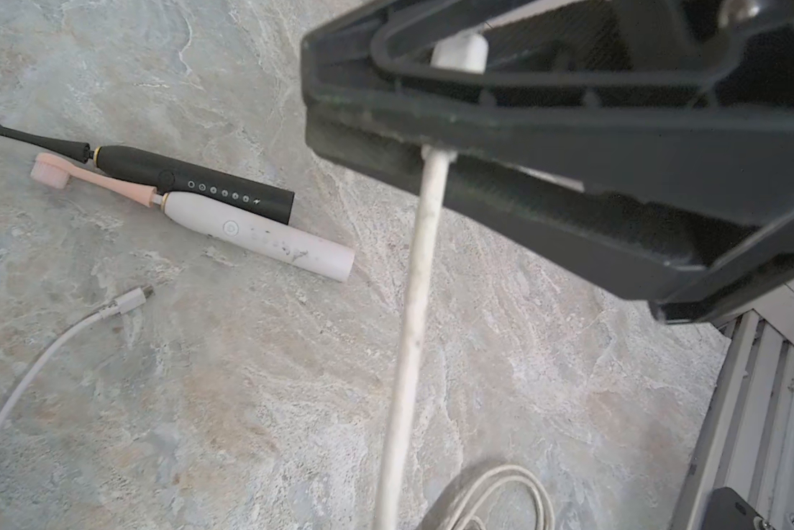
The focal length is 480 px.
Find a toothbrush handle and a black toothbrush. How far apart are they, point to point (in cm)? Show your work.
Toothbrush handle: at (228, 224), depth: about 32.4 cm
Black toothbrush: at (137, 166), depth: about 32.3 cm
Gap across the image: about 7.0 cm
Depth gap = 32.4 - 32.3 = 0.1 cm
Straight-line distance = sqrt(gap across the image^2 + depth gap^2) = sqrt(7.0^2 + 0.1^2) = 7.0 cm
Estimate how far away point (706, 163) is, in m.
0.072
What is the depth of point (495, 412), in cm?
34.4
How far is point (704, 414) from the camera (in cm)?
41.0
